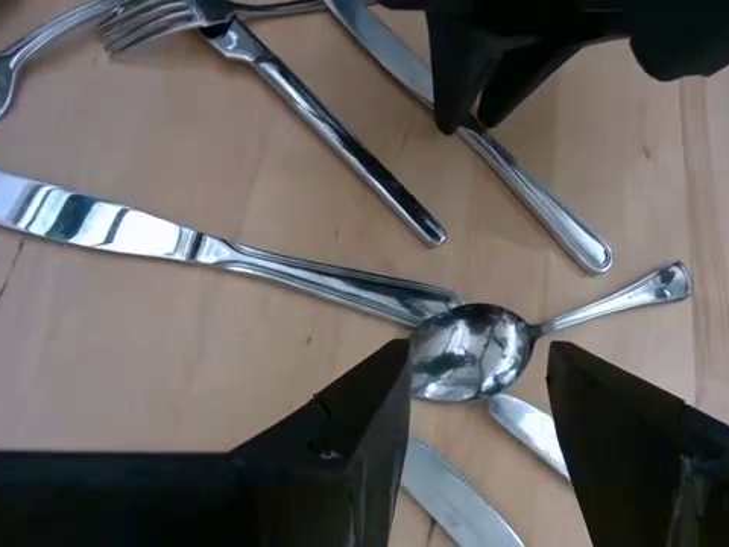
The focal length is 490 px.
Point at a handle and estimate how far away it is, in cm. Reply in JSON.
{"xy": [404, 301], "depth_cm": 20.7}
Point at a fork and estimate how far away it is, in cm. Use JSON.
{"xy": [228, 35], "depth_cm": 21.2}
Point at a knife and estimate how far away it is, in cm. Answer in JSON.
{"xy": [474, 524], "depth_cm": 19.2}
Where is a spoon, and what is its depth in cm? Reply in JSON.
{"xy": [471, 344], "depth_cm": 20.5}
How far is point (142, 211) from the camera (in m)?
0.184
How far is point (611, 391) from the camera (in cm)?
7.8
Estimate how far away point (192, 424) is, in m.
0.170
